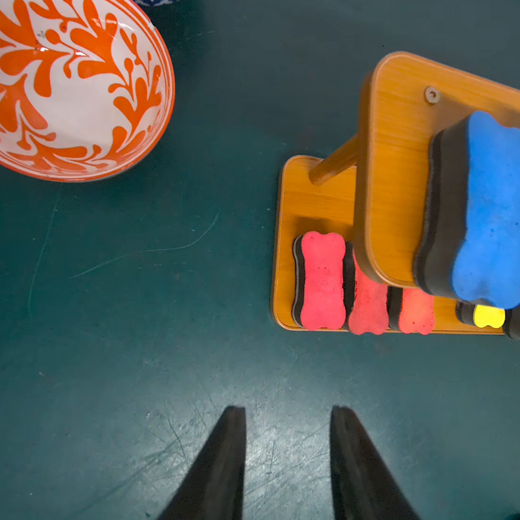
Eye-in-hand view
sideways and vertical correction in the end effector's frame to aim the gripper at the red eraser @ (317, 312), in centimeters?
right 2.1 cm; down 6.1 cm
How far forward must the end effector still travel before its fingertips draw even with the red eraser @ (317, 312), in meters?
approx. 0.131 m
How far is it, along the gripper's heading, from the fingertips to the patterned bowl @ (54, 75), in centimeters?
approx. 16.7 cm
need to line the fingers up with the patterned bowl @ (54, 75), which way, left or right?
left
